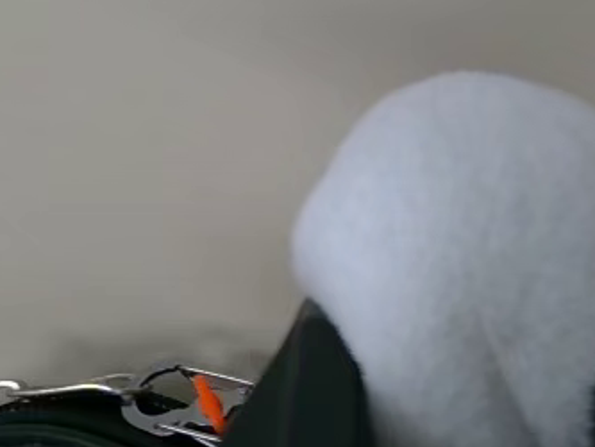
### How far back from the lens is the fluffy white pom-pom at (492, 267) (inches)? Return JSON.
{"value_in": 2.6}

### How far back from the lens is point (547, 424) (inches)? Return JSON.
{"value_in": 2.5}

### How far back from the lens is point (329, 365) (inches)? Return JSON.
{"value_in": 2.7}

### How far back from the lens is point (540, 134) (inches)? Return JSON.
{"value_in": 2.7}

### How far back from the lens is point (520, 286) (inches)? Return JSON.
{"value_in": 2.6}

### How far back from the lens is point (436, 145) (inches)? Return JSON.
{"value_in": 2.8}

